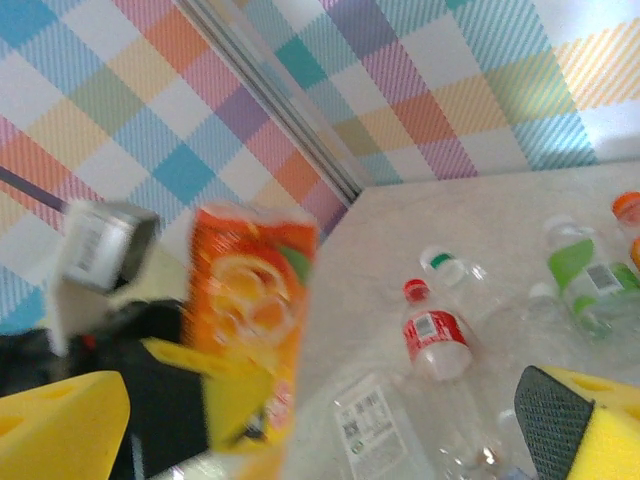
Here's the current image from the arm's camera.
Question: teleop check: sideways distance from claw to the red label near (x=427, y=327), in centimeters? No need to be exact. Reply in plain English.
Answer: The side offset from the fingertips to the red label near (x=427, y=327) works out to 12 cm to the right.

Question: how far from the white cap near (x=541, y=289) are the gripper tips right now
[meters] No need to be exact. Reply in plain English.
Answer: The distance separating the white cap near (x=541, y=289) from the fingertips is 0.37 m.

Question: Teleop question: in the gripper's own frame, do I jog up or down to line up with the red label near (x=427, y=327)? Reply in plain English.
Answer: For pointing at the red label near (x=427, y=327), the required vertical shift in the tool frame is down.

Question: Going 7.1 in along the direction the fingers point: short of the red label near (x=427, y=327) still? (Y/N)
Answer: Y

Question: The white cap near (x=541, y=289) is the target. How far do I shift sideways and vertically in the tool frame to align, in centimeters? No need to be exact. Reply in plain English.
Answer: Aligning the claw with the white cap near (x=541, y=289) in the gripper's frame takes 22 cm to the right and 14 cm down.

